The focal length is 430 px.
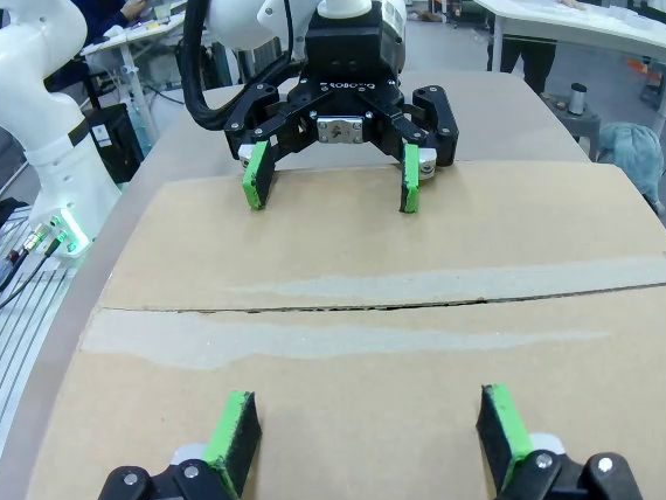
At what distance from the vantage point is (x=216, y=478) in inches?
3.70

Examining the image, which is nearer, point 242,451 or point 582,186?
point 242,451

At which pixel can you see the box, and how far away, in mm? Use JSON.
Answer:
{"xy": [382, 344], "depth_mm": 175}

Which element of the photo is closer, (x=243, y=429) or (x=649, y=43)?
(x=243, y=429)

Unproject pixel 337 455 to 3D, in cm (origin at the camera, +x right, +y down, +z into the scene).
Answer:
(0.1, 7.3, 14.0)

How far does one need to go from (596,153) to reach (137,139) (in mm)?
2597

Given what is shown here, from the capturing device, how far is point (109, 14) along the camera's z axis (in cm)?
246.1

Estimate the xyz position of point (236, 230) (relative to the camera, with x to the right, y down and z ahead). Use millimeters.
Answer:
(-66, -14, 287)

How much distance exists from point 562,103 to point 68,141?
7.110ft

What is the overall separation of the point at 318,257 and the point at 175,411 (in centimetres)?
12.9

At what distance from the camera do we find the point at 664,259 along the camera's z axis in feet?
0.728

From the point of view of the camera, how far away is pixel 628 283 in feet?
0.703

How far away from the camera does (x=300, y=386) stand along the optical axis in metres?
0.163

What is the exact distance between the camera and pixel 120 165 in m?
2.217

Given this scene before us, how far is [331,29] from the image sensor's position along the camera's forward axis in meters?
0.267

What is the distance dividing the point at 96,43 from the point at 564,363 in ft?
9.911

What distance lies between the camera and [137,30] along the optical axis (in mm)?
2209

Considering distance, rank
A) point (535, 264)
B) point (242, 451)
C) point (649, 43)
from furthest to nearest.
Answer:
point (649, 43) → point (535, 264) → point (242, 451)
